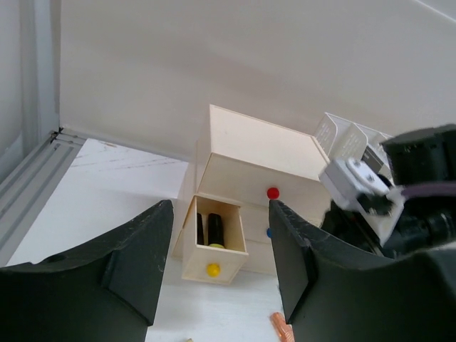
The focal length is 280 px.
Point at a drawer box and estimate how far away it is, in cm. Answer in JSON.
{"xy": [229, 259], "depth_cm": 37.9}
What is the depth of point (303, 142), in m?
0.529
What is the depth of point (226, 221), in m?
0.473
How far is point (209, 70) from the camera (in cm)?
66.1
